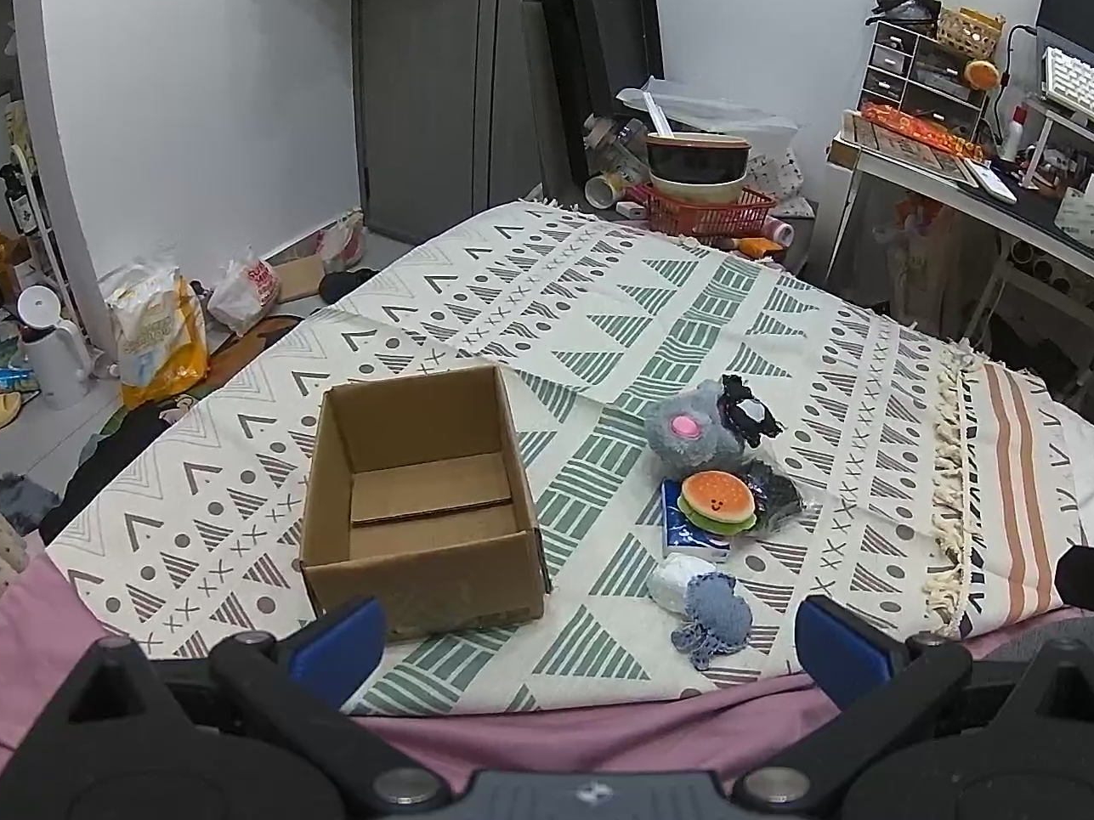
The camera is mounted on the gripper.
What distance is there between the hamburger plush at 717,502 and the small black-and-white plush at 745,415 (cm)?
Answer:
9.3 centimetres
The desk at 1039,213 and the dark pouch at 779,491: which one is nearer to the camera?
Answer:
The dark pouch
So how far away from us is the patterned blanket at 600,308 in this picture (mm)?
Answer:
756 millimetres
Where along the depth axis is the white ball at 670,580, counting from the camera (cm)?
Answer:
44.8 centimetres
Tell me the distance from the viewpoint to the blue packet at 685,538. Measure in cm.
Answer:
48.7 centimetres
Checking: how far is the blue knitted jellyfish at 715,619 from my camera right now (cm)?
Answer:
42.7 centimetres
